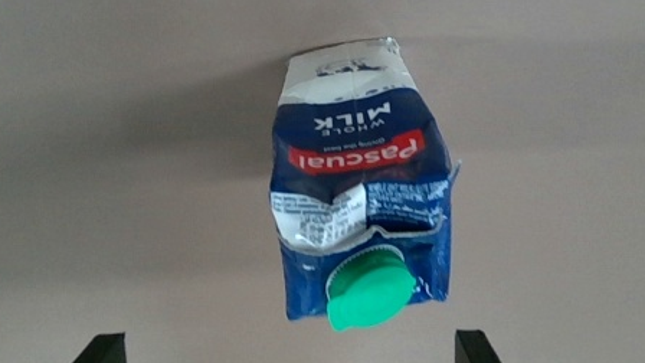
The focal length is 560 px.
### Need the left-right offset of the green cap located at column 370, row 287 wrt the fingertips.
Right 2.7 centimeters.

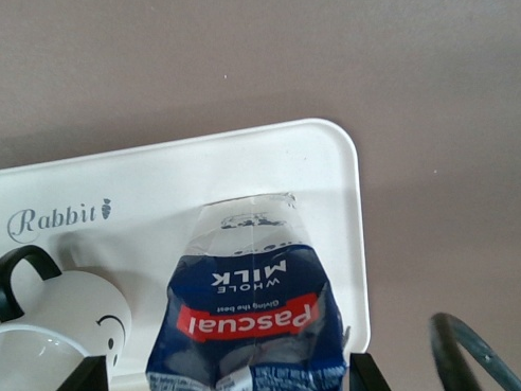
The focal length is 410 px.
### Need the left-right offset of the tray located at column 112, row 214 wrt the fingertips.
Left 9.8 centimeters.

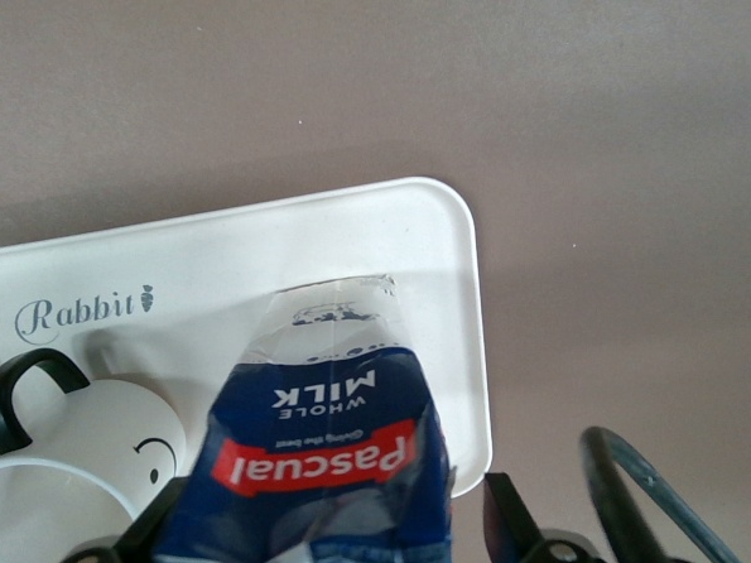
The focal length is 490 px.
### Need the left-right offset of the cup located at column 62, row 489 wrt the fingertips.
Left 17.9 centimeters.

